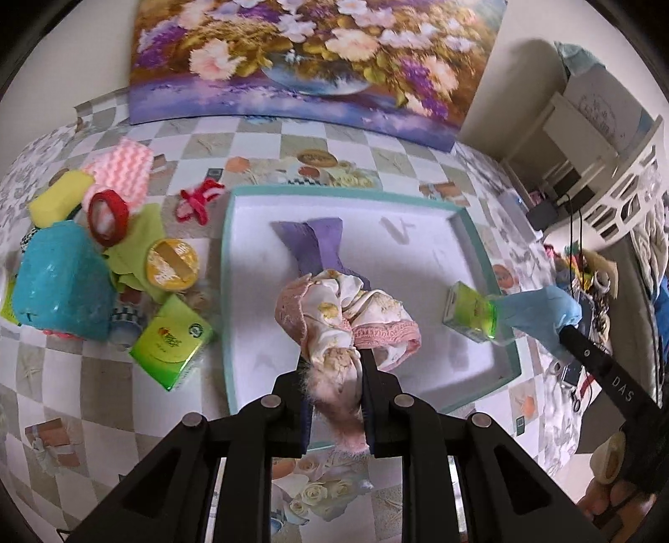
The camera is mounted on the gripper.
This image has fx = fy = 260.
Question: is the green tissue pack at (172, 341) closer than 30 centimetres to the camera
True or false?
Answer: true

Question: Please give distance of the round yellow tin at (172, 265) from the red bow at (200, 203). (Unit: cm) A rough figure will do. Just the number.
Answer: 7

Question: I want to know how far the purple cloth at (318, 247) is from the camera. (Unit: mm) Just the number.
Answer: 204

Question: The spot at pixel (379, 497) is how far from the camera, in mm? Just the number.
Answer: 169

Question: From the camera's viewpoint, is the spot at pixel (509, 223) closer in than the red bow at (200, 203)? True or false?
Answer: false

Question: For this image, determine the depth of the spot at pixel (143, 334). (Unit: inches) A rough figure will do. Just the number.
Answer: 6

